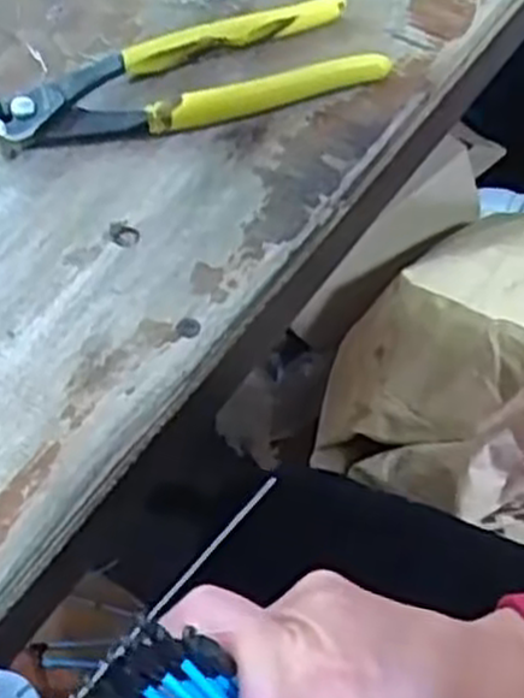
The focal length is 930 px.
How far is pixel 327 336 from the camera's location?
3.174ft

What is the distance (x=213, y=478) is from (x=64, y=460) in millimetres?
837

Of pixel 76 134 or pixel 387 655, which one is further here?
pixel 76 134

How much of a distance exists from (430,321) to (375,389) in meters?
0.068

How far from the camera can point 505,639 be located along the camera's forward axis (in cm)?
26.1

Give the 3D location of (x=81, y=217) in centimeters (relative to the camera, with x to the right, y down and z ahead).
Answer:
(-7.1, -5.2, 36.4)

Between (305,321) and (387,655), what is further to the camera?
(305,321)

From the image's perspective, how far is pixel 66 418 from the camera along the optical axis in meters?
0.312

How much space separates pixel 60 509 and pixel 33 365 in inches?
2.21

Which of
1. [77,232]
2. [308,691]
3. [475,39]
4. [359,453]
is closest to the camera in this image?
[308,691]

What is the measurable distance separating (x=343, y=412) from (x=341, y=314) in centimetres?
19.7

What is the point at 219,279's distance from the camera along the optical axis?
34.3cm

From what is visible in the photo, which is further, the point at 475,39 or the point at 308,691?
the point at 475,39

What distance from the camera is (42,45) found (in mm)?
423

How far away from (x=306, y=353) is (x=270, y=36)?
572mm

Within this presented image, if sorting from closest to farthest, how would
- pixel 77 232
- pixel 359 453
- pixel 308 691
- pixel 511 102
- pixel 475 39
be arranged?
pixel 308 691 → pixel 77 232 → pixel 475 39 → pixel 359 453 → pixel 511 102

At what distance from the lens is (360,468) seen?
0.745 m

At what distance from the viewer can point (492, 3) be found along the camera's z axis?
0.433 metres

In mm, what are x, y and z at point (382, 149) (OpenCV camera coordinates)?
(49, -82, 385)

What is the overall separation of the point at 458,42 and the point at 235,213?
142 mm

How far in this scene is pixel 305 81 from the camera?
1.281ft

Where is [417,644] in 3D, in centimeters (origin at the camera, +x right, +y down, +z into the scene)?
(4.1, 7.8, 24.7)

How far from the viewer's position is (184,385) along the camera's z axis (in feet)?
1.065
